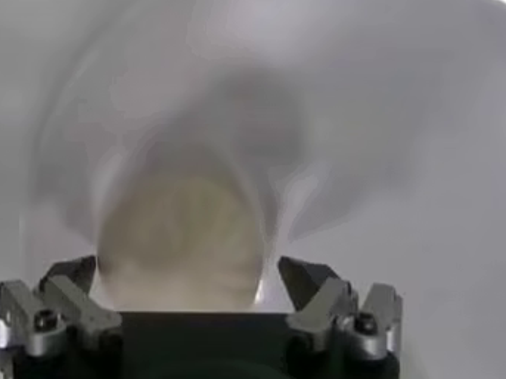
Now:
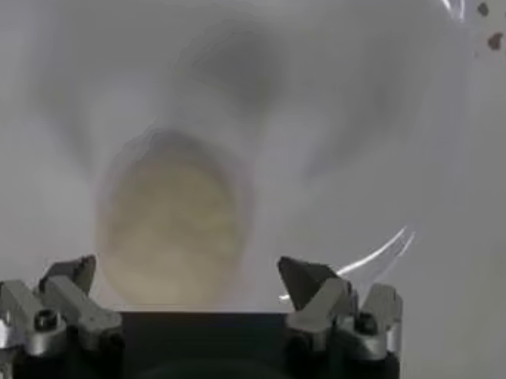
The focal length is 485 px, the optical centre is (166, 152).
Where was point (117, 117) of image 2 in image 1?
[266, 298]
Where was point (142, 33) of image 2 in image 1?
[292, 206]
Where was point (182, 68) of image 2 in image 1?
[336, 242]
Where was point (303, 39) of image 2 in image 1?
[471, 206]
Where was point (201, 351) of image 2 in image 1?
on the gripper
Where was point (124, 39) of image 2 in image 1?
[273, 213]
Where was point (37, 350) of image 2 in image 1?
on the gripper
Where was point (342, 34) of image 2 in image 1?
out of view
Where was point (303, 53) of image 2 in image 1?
[472, 222]
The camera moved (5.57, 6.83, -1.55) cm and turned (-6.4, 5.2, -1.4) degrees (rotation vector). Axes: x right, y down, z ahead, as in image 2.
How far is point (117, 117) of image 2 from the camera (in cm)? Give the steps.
Same point in image 1: (266, 298)
Lens distortion: small
With the camera's turn undone = (266, 298) rotated by (6.4, -5.2, 1.4) degrees = (216, 241)
Disparity in y = 241 - 117 = 124 px
Pixels from centre = 241 - 152 = 89 px
Depth = (focal length · move down - pixels from centre · move ahead) / disparity = (485 · 6.83 - 89 · (-1.55)) / 124 = (3312.55 - (-137.95)) / 124 = 3450.5 / 124 = 27.8 cm
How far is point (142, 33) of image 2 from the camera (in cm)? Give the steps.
Same point in image 1: (292, 206)
Lens distortion: small
With the camera's turn undone = (292, 206) rotated by (6.4, -5.2, 1.4) degrees = (245, 154)
Disparity in y = 154 - 33 = 121 px
Pixels from centre = 154 - 152 = 2 px
Depth = (focal length · move down - pixels from centre · move ahead) / disparity = (485 · 6.83 - 2 · (-1.55)) / 121 = (3312.55 - (-3.1)) / 121 = 3315.65 / 121 = 27.4 cm
